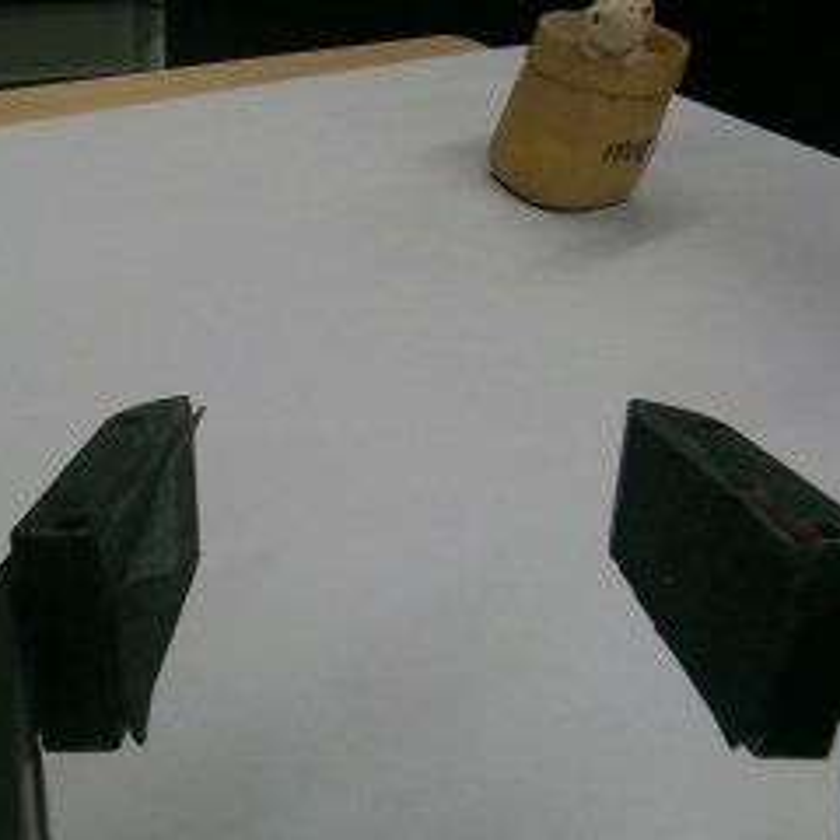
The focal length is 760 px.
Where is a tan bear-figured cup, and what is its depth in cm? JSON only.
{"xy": [572, 148], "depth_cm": 36.9}
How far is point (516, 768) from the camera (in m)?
0.171
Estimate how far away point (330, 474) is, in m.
0.233
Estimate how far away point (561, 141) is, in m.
0.368
